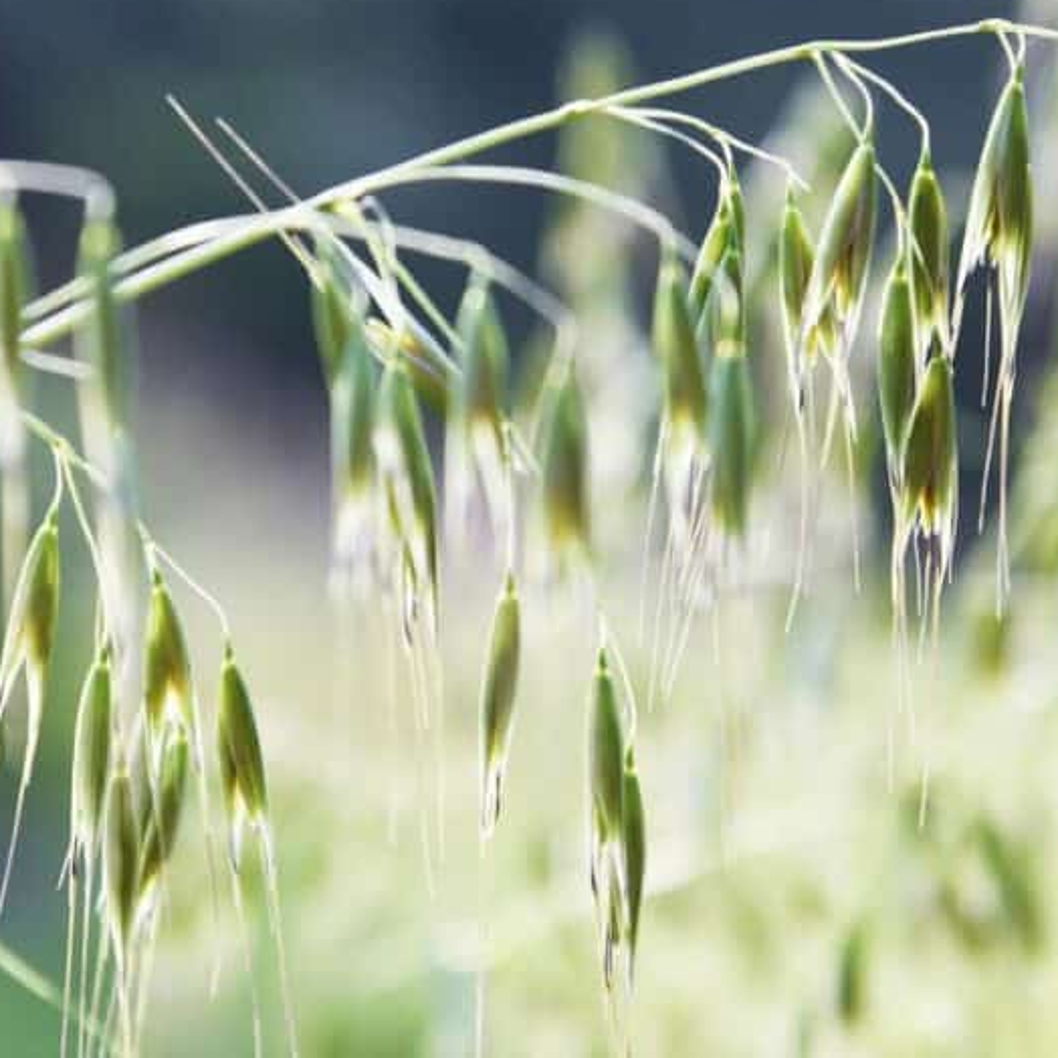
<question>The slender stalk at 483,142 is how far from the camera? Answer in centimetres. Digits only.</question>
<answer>34.4</answer>
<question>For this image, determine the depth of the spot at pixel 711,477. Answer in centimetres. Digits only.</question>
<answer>37.8</answer>
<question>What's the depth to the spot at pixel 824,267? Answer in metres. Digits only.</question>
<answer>0.383</answer>
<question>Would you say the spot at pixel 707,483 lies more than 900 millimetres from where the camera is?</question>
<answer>No.</answer>
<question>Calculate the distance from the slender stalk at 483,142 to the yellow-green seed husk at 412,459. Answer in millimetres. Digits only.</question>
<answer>38</answer>
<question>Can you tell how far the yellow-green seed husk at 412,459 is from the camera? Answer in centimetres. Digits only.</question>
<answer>36.3</answer>
